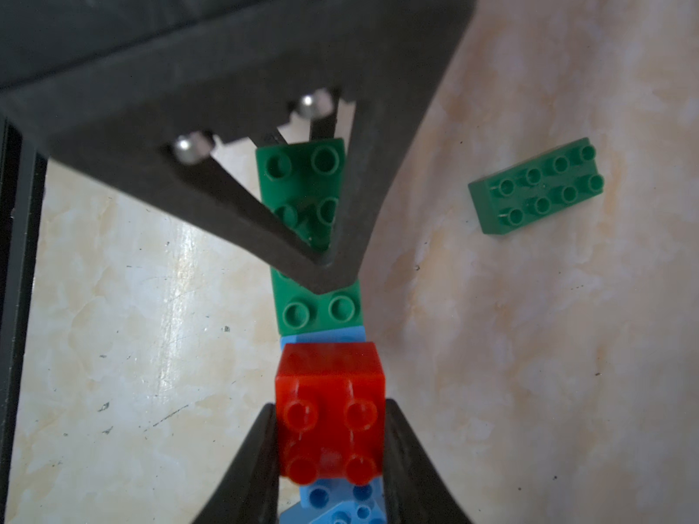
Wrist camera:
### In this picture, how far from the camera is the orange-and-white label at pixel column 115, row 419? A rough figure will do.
This photo doesn't show any orange-and-white label.

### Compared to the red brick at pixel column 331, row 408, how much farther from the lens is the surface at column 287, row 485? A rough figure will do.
11 cm.

